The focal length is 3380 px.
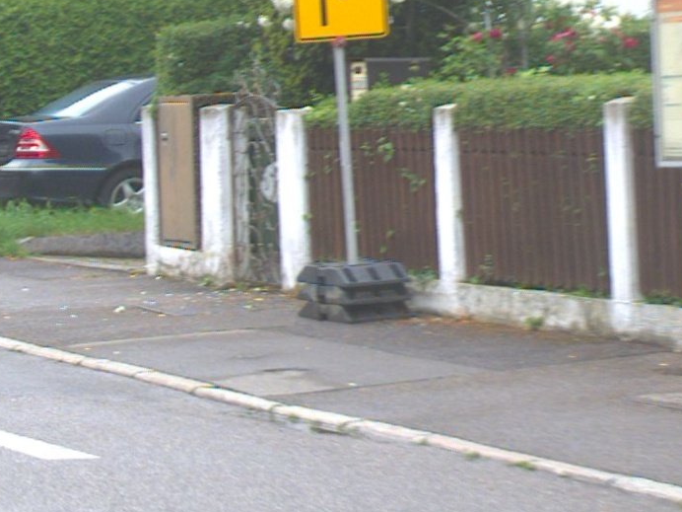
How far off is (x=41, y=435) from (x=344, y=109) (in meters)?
7.51

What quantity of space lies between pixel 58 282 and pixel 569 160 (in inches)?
243

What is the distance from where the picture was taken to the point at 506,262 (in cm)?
1983

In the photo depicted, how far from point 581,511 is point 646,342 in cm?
585

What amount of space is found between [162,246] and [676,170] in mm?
11491

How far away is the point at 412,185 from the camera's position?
68.3 feet

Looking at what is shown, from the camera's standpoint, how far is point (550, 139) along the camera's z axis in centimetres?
1913

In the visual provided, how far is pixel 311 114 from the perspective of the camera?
22285 millimetres

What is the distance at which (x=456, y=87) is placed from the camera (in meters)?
21.2

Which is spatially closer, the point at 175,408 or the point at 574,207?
the point at 175,408

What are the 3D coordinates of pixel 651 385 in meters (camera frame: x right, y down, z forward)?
(1.51, 0.62, 16.46)

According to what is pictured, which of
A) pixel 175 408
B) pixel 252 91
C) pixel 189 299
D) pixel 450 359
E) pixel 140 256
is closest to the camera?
pixel 175 408

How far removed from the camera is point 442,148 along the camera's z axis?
809 inches

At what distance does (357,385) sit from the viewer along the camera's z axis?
16.9m

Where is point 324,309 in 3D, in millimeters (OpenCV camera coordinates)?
(-100, 332, 21347)

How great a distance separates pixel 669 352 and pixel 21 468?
513cm

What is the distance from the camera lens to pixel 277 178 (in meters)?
23.5

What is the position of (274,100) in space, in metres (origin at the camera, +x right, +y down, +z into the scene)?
(-0.47, -1.09, 23.84)

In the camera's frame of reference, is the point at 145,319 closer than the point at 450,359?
No

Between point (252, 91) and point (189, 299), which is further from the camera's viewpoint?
point (252, 91)

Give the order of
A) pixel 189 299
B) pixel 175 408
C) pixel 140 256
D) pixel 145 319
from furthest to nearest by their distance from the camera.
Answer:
pixel 140 256, pixel 189 299, pixel 145 319, pixel 175 408

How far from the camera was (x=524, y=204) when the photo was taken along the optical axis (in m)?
20.0

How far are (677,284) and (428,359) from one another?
4.62 feet
